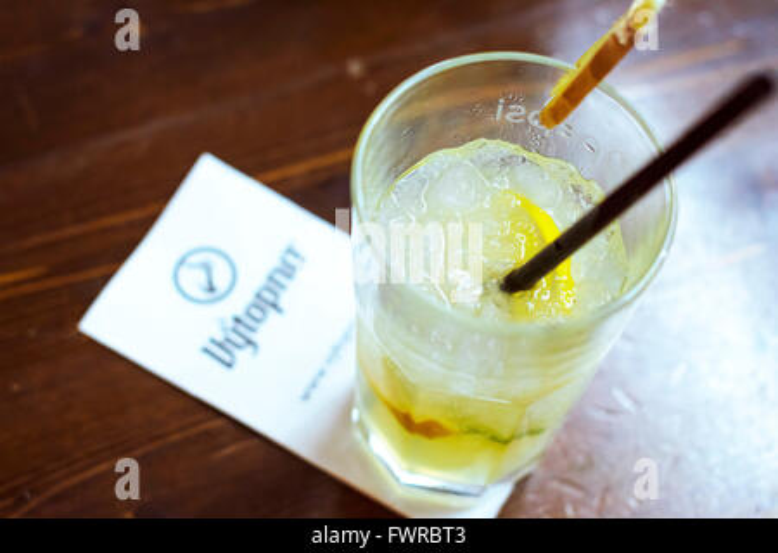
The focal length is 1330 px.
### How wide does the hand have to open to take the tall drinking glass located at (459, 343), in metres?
0.08 metres

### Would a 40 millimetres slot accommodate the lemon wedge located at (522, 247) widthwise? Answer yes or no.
yes

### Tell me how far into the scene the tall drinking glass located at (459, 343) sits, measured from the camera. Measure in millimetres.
356 millimetres

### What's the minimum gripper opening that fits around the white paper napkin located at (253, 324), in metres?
0.08 metres

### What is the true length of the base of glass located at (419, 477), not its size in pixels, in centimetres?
6 centimetres

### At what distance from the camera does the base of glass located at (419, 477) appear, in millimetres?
444 millimetres

